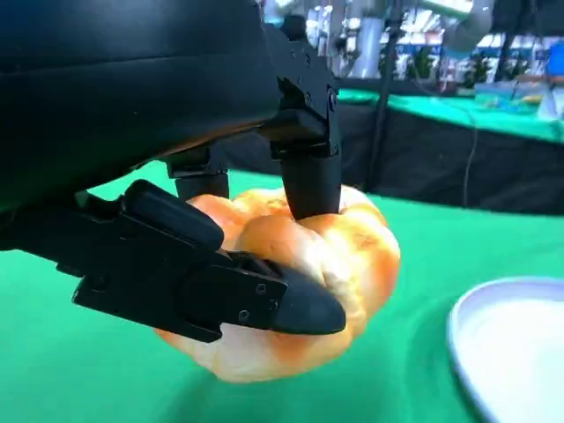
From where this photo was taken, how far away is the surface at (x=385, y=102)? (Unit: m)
Close to 0.860 m.
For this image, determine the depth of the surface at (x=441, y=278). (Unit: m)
About 0.311 m.
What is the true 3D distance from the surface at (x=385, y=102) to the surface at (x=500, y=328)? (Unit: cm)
71.9 cm or so.
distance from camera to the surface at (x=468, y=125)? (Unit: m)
The surface at (x=468, y=125) sits about 0.821 m away.
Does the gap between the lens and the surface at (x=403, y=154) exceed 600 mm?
yes
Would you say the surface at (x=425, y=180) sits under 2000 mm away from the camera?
yes
